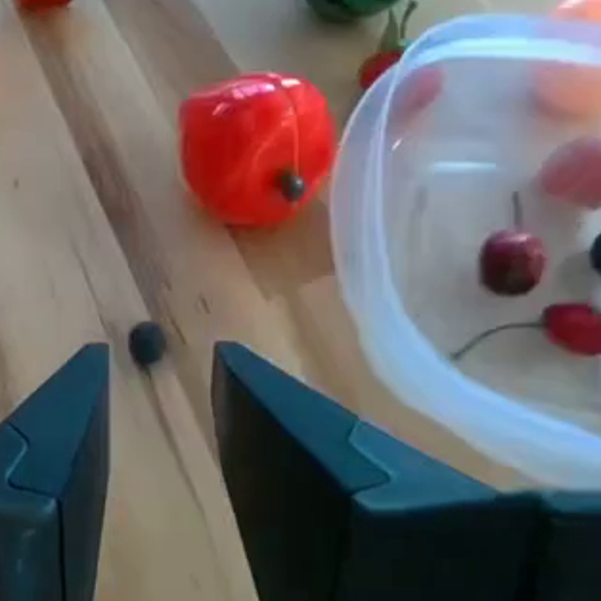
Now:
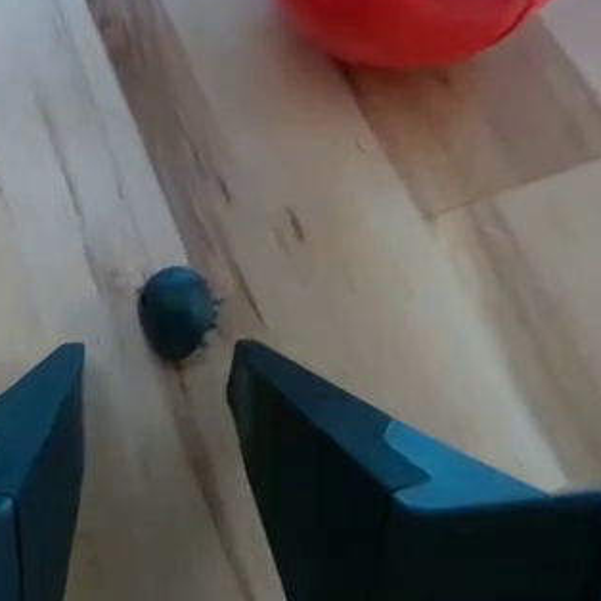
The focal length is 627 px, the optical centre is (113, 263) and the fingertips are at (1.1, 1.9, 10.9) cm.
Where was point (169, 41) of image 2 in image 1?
[138, 208]
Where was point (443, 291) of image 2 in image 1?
[274, 335]
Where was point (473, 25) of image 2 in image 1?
[278, 211]
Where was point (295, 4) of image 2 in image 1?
[200, 198]
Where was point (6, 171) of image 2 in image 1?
[54, 274]
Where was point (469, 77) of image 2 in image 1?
[285, 227]
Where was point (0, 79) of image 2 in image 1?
[47, 227]
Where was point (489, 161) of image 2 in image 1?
[294, 271]
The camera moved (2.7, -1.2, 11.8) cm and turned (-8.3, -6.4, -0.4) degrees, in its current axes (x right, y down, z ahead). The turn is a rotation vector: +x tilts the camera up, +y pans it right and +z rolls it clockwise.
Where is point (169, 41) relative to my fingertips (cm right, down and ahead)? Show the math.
Match in image 1: (138, 208)
Lens distortion: small
With the camera's turn undone = (138, 208) rotated by (8.3, 6.4, 0.4) degrees = (211, 114)
Shift in y = 114 - 41 = 73 px
Pixels from centre = 114 - 263 = -149 px
Depth = (focal length * move down - pixels from centre * move ahead) / shift = (627 * (-1.2) - (-149) * 11.8) / 73 = (-752.4 - (-1758.2)) / 73 = 1005.8 / 73 = 13.8 cm
Right of the camera = (x - centre x) * depth / focal length = (169 - 113) * 13.8 / 627 = 1.2 cm
Down from the camera = (y - centre y) * depth / focal length = (41 - 263) * 13.8 / 627 = -4.9 cm
From the fingertips = (right, down, depth) - fingertips = (1.2, -4.9, 13.8) - (1.1, 1.9, 10.9) = (0.1, -6.8, 2.9) cm
Between the fingers? no
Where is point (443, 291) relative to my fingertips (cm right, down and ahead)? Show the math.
Match in image 1: (274, 335)
Lens distortion: small
With the camera's turn undone = (274, 335) rotated by (8.3, 6.4, 0.4) degrees = (350, 246)
Shift in x = 350 - 443 = -93 px
Pixels from centre = 350 - 113 = 237 px
Depth = (focal length * move right - pixels from centre * move ahead) / shift = (627 * 2.7 - 237 * 11.8) / (-93) = (1692.9 - 2796.6) / (-93) = -1103.7 / (-93) = 11.9 cm
Right of the camera = (x - centre x) * depth / focal length = (443 - 113) * 11.9 / 627 = 6.3 cm
Down from the camera = (y - centre y) * depth / focal length = (291 - 263) * 11.9 / 627 = 0.5 cm
From the fingertips = (right, down, depth) - fingertips = (6.3, 0.5, 11.9) - (1.1, 1.9, 10.9) = (5.2, -1.4, 1.0) cm
Between the fingers? no
